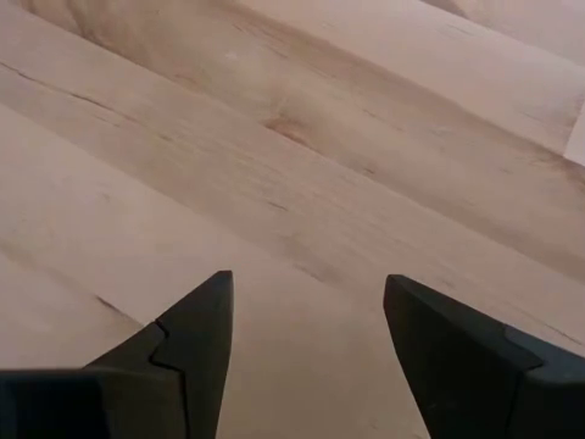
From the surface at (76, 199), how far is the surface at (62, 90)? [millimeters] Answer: 53 millimeters
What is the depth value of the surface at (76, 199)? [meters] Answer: 0.156 meters
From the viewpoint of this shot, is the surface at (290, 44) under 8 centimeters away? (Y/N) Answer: N
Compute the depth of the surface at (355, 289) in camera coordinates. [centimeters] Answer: 14.8 centimeters
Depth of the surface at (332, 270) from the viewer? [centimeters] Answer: 15.0 centimeters
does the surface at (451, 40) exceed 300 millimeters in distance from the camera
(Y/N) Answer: N
